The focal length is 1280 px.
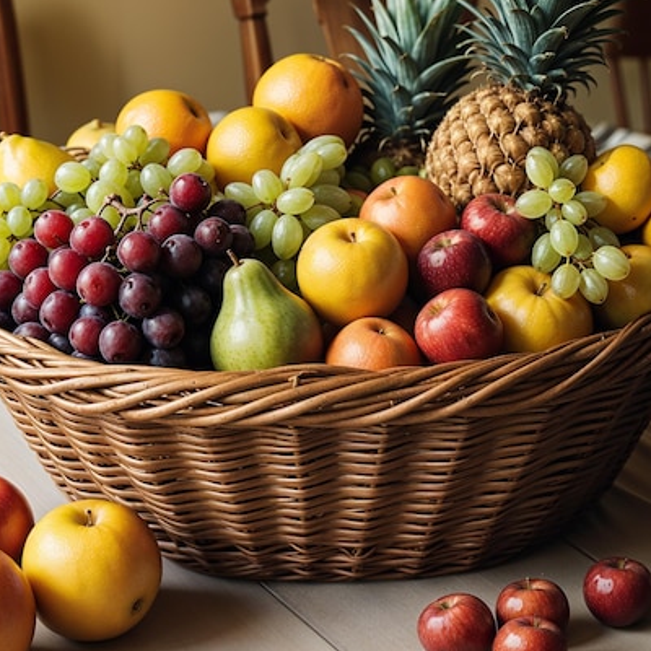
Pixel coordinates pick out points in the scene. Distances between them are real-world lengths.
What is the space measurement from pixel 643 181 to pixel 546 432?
246mm

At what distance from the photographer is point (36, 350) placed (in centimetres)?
84

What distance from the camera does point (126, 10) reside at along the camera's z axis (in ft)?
8.65

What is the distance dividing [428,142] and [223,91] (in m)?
1.68

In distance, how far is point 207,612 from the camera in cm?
87

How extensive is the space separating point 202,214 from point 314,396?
0.23 meters

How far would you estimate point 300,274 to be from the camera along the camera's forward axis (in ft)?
3.01

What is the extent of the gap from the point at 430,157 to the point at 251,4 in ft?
3.57

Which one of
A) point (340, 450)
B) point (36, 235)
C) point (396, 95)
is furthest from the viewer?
point (396, 95)

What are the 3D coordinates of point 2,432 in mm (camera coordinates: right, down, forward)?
(-285, 94, 1136)

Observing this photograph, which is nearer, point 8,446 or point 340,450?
point 340,450

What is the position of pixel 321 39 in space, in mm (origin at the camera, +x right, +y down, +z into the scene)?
(-9, -642, 2872)

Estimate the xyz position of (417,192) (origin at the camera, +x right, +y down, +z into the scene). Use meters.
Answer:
(0.07, -0.10, 0.97)

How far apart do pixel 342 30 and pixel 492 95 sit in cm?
109

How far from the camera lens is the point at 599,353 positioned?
80cm

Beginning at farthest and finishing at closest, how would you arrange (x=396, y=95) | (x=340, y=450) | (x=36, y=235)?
1. (x=396, y=95)
2. (x=36, y=235)
3. (x=340, y=450)

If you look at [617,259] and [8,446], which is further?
[8,446]

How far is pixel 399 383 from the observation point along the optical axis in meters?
0.77

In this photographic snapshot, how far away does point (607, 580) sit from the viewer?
2.72ft

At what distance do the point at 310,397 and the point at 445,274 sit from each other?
0.61 feet

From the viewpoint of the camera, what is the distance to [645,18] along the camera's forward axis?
2542 mm

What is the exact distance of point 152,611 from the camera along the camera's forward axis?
0.87m

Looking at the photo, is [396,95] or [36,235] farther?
[396,95]
